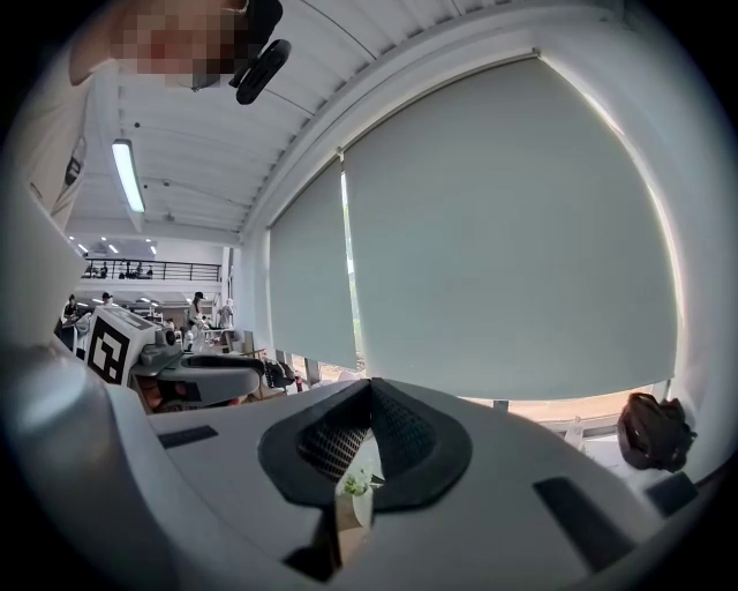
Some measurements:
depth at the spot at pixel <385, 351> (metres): 1.037
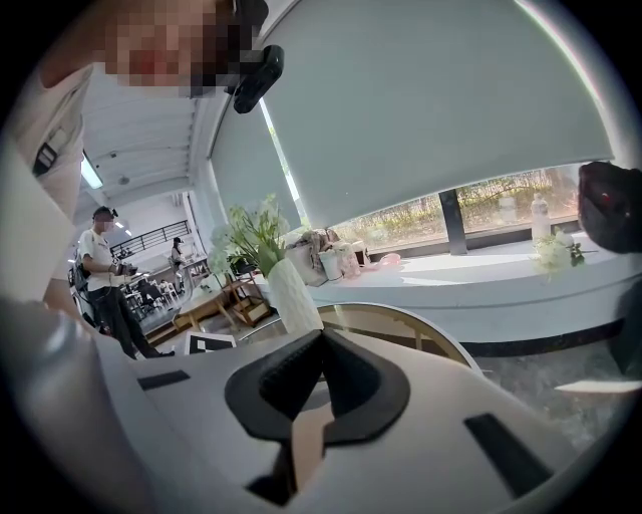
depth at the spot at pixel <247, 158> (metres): 1.273
